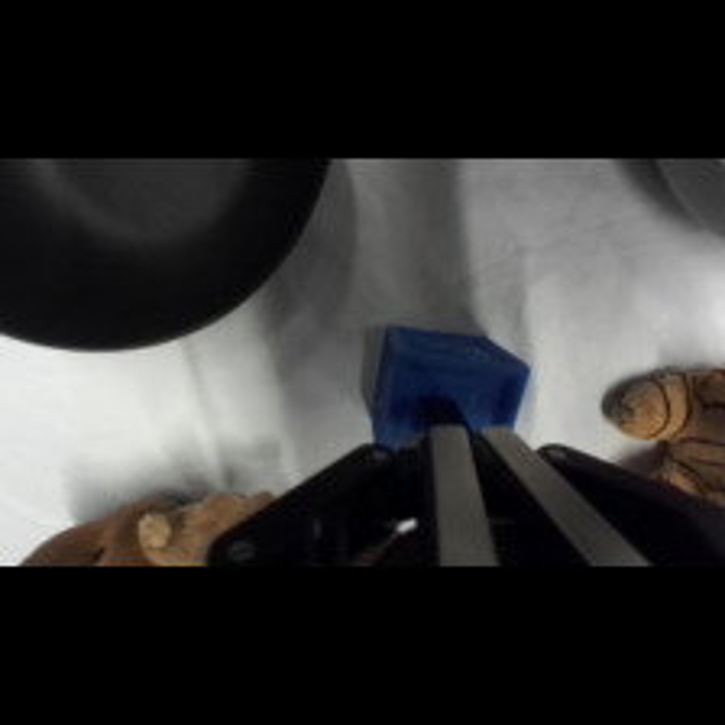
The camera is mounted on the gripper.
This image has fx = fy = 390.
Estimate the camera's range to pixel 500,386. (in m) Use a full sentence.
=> The distance between the lens and pixel 500,386 is 0.160 m.
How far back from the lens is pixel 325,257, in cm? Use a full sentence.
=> The depth of pixel 325,257 is 19.3 cm.
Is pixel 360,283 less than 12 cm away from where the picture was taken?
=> no
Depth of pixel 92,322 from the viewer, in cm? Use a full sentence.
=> Pixel 92,322 sits 15.0 cm from the camera.
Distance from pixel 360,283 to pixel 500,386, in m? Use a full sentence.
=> In the real scene, pixel 500,386 and pixel 360,283 are separated by 0.084 m, point to point.
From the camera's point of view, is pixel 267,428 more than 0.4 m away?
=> no
